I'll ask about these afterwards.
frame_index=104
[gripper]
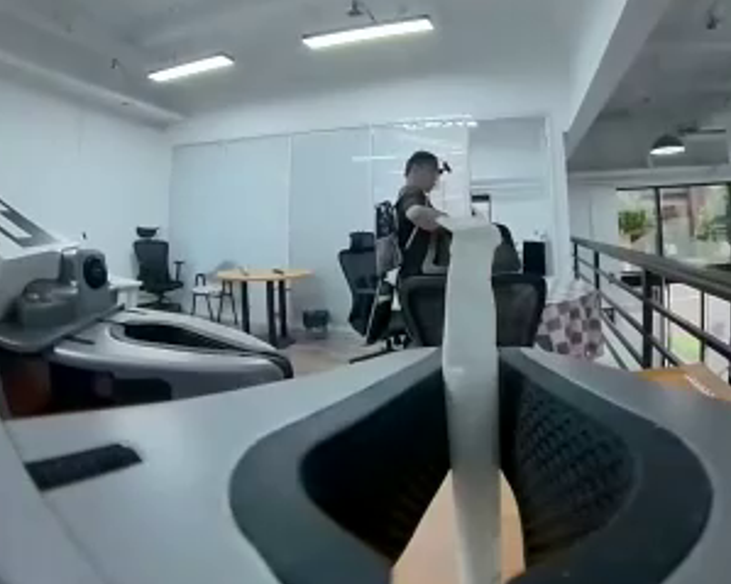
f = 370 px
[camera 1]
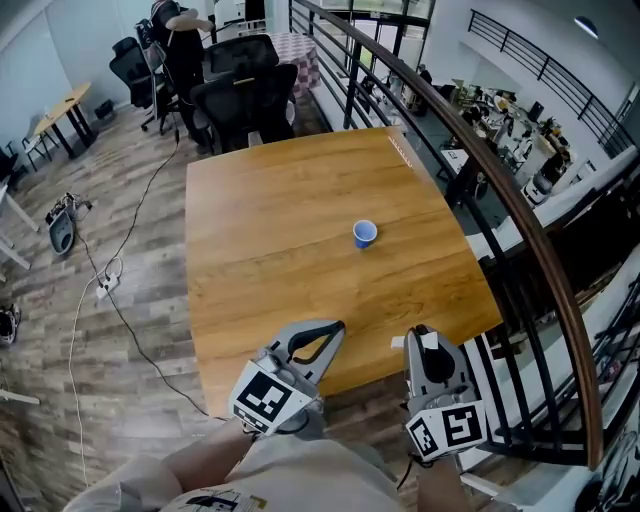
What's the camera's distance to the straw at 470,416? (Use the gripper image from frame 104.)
Depth: 0.10 metres.
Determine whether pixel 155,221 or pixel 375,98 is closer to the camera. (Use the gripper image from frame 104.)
pixel 375,98
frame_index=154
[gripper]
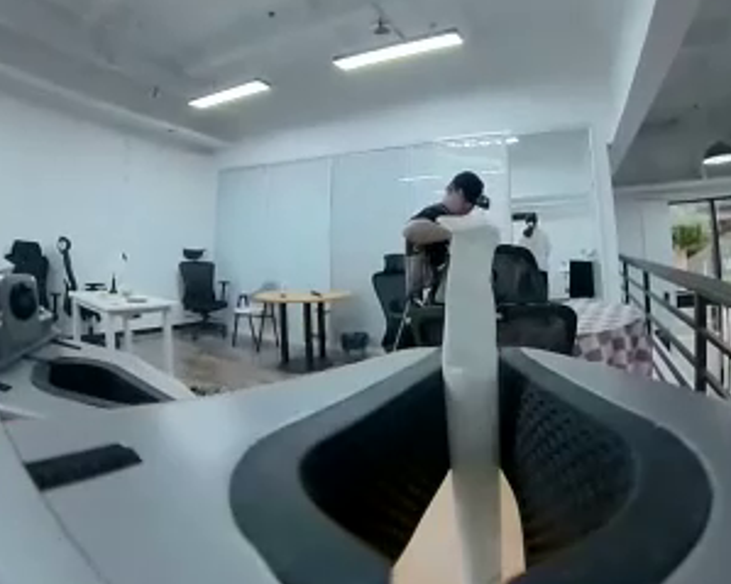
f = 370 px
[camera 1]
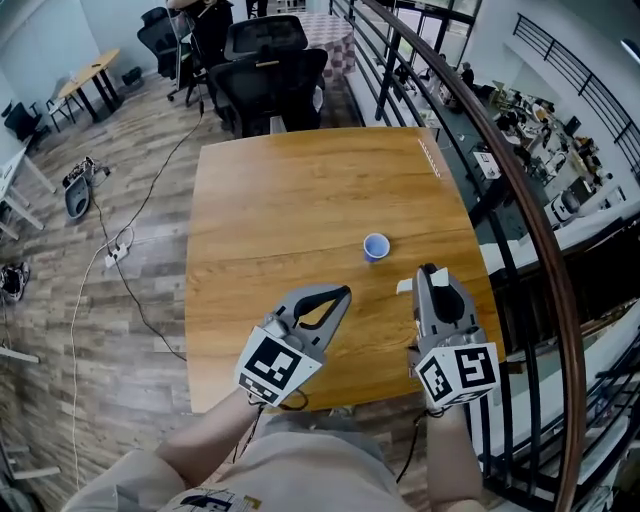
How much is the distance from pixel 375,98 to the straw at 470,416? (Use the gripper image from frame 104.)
Looks like 4.45 metres.
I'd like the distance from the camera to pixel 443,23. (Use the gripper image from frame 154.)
About 3.20 metres.
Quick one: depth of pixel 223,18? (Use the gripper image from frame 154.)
3.59 metres, roughly.
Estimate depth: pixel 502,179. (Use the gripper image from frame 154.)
That's 3.49 metres.
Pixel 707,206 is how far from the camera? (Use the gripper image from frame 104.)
Looks like 4.42 metres.
